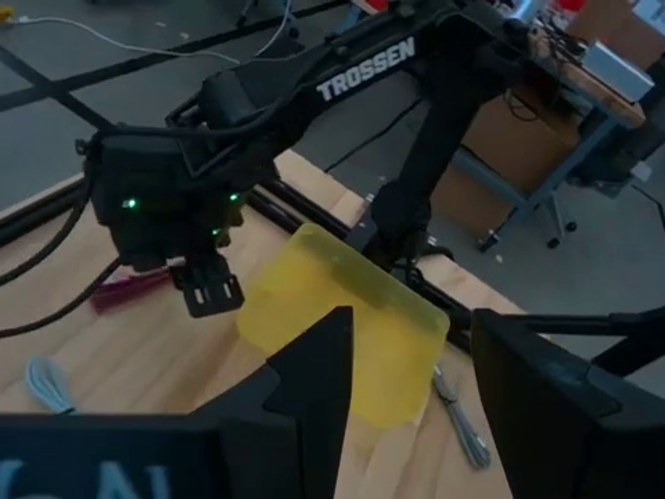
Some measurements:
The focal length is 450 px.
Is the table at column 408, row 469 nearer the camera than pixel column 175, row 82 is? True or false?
true

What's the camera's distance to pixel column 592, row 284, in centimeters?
269.9 centimeters

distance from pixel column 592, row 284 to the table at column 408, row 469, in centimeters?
266.1 centimeters

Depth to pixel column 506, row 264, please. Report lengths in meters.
2.443 meters

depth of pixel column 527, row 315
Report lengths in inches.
25.1 inches

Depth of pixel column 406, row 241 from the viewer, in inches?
25.8 inches

